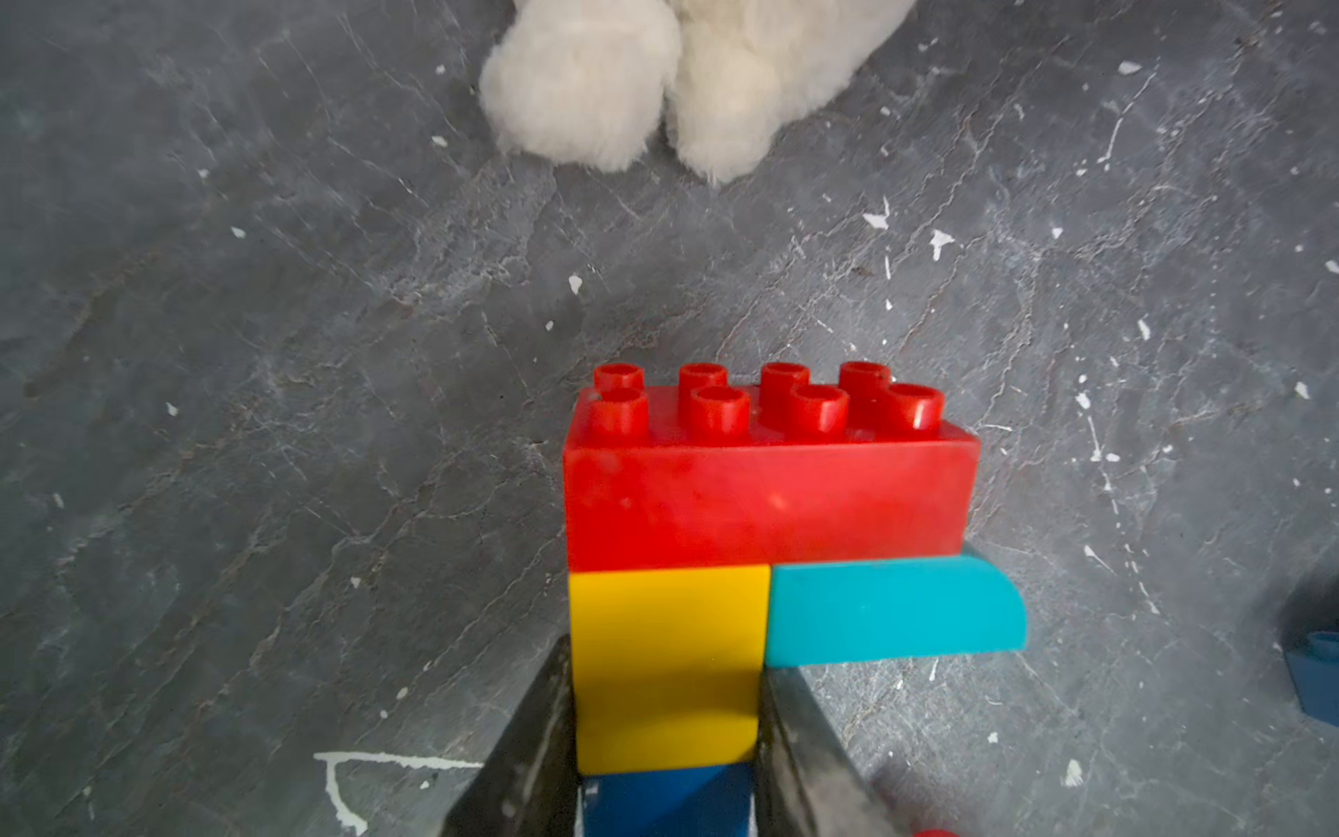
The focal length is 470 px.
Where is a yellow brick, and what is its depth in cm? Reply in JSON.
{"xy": [667, 629], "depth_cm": 7.4}
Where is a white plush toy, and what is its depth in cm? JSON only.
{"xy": [588, 62], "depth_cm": 11.7}
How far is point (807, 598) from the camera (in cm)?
7.5
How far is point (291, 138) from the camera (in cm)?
16.4
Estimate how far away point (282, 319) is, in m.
0.155
